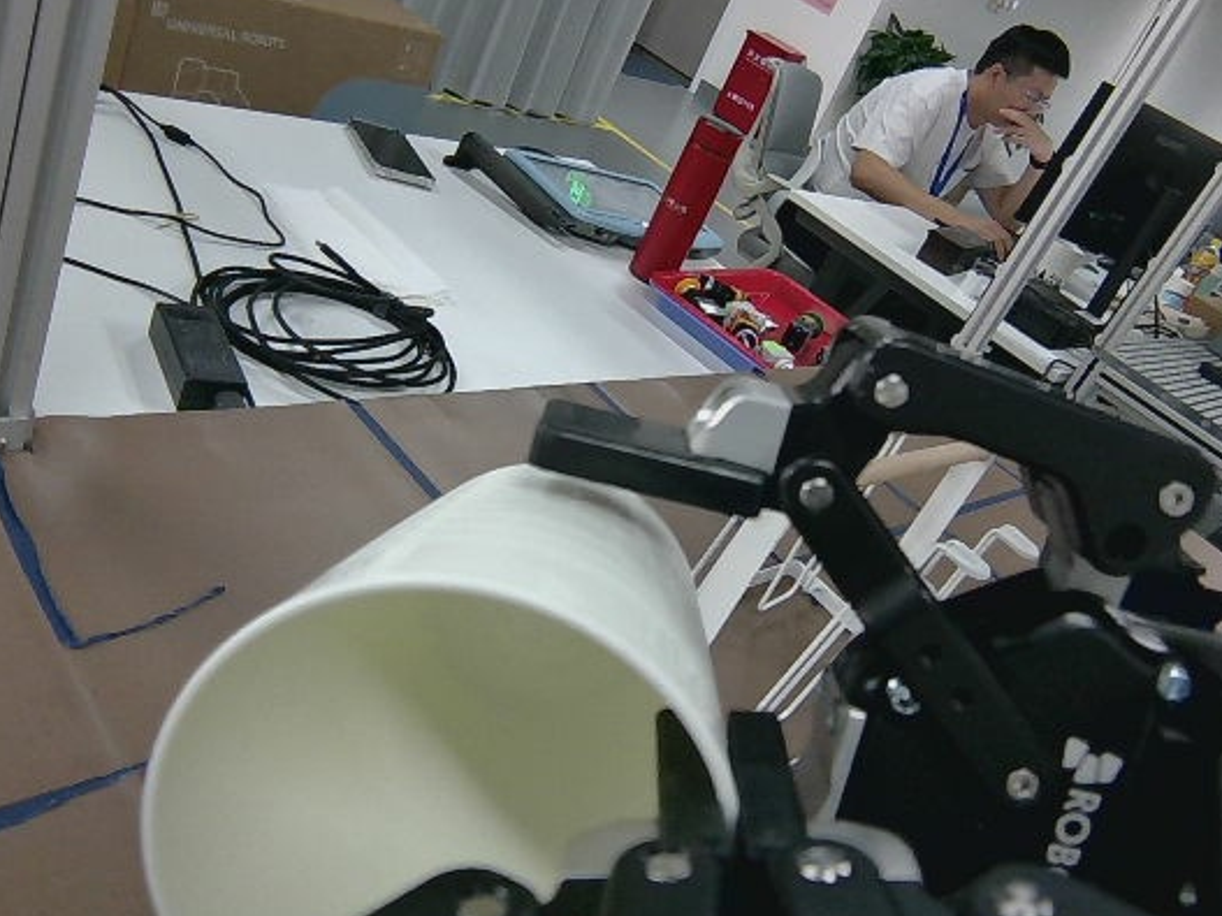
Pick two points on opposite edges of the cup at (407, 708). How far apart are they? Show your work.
Actual size ≈ 8.2 cm
Endpoints: (152, 761), (706, 647)
Size in pixels = √((706 − 152)² + (761 − 647)²) = 566 px
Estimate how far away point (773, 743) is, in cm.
14.7
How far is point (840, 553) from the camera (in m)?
0.16
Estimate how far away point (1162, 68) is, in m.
1.23
